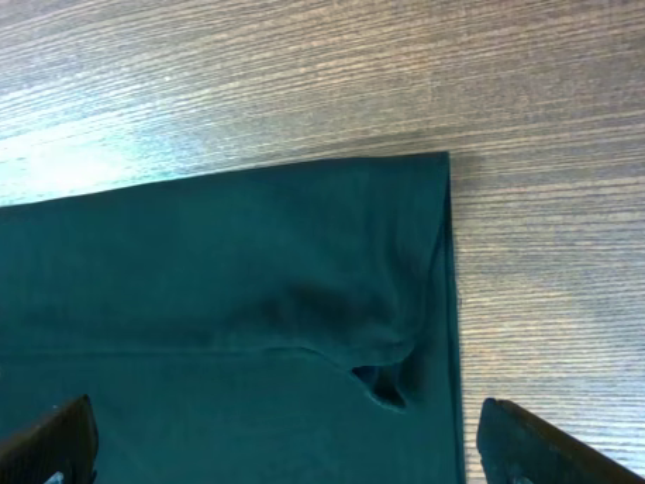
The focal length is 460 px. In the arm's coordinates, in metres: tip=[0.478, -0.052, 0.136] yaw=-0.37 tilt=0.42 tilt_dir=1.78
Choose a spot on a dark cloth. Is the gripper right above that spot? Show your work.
Dark cloth: pixel (227, 301)
Spot straight below the gripper: (364, 300)
Gap right in the picture ≈ -0.077 m
Gap up in the picture ≈ -0.005 m
Picture right, in the arm's axes = (cos(yaw), sin(yaw)) = (cos(-0.37), sin(-0.37)) = (0.932, -0.362)
Picture up, in the arm's axes = (-sin(yaw), cos(yaw)) = (0.362, 0.932)
Move = gap right · picture right + gap up · picture up = -0.077 · (0.932, -0.362) + (-0.005) · (0.362, 0.932) = (-0.074, 0.023) m
Target = tip + move = (0.478, -0.052) + (-0.074, 0.023) = (0.404, -0.029) m
Length of the move = √((-0.074)² + 0.023²) = 0.077 m
Lined up (within 0.02 m)? 0.077 ≥ 0.02, so no
